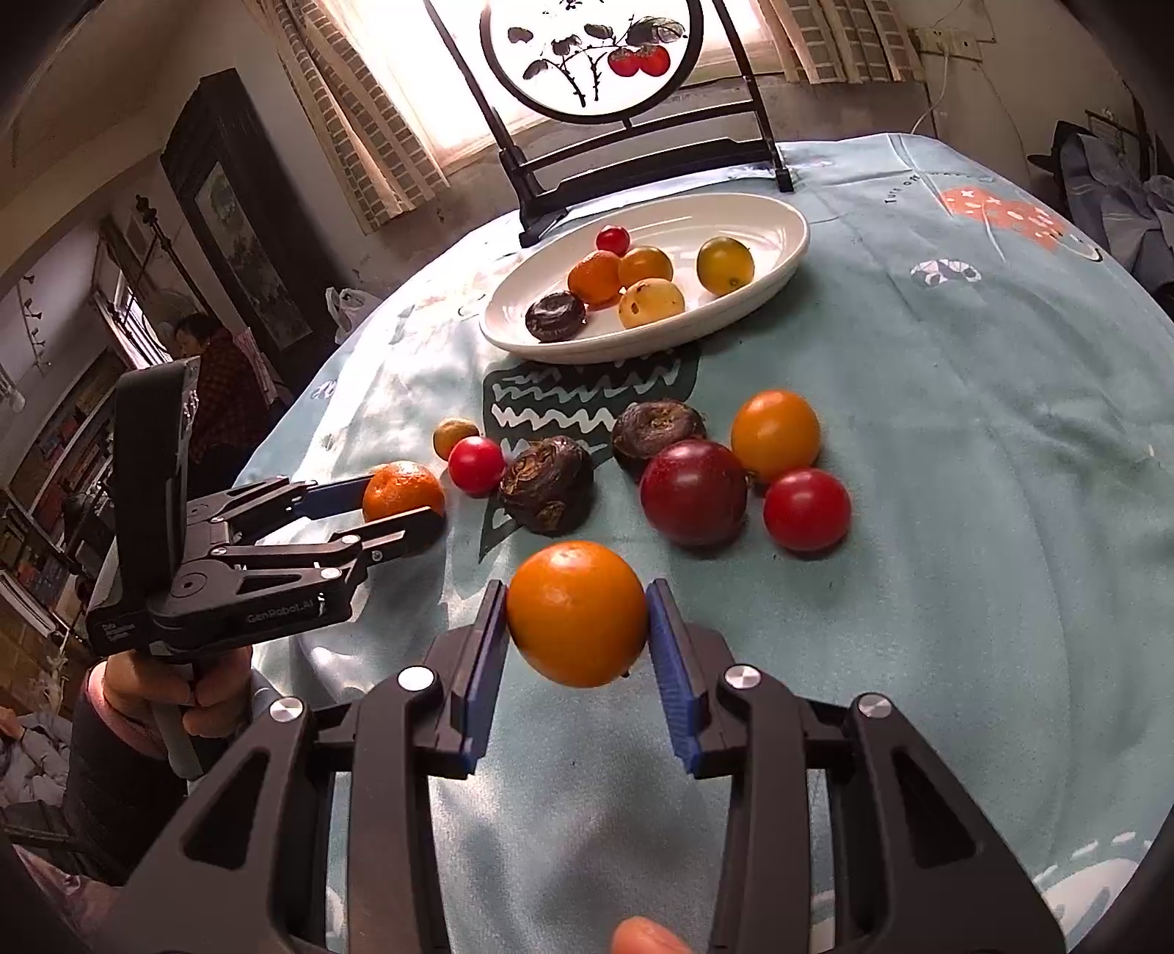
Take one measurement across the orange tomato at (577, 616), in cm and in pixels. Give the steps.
Physical size ≈ 3.9 cm
Opposite edges: (565, 541), (589, 688)
Apparent size = √((589 - 565)² + (688 - 541)²) = 149 px
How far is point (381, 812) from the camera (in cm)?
4.4
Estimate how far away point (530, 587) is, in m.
0.109
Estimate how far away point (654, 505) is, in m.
0.156
